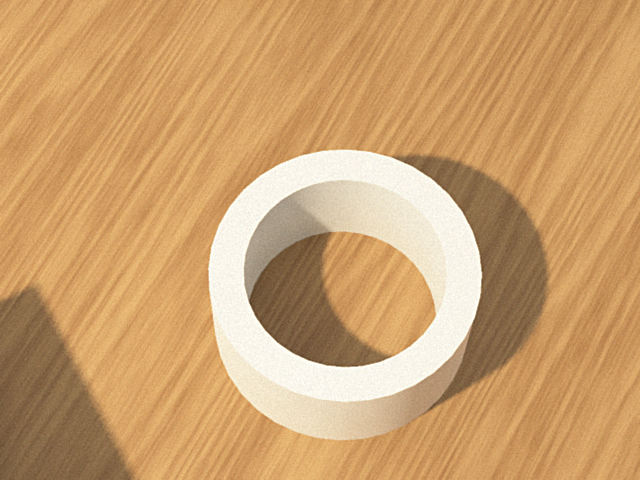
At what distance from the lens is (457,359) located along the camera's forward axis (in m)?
0.596

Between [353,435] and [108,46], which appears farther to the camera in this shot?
[108,46]

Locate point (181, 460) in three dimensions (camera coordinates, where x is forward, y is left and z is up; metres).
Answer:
(0.606, 0.053, -0.085)

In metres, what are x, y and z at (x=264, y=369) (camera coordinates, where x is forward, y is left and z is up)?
(0.571, 0.020, -0.047)

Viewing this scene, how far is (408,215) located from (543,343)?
0.077 meters

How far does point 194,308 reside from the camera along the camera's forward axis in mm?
632

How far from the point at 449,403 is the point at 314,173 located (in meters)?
0.105

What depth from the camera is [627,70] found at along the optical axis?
2.229 feet

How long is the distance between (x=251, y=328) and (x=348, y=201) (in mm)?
74

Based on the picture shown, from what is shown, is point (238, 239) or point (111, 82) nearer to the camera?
point (238, 239)

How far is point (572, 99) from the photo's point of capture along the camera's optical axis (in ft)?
2.208

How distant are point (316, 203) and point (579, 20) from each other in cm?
15.8

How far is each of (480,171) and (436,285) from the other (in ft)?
0.208

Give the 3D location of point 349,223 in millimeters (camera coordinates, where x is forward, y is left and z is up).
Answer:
(639, -12, 7)

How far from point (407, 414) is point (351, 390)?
1.63 inches

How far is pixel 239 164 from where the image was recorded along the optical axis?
658 mm

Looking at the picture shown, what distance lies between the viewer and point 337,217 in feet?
2.078

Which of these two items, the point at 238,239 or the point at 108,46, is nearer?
the point at 238,239

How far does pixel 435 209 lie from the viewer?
598mm

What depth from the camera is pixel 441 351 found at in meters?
0.575

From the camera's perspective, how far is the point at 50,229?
0.645 metres
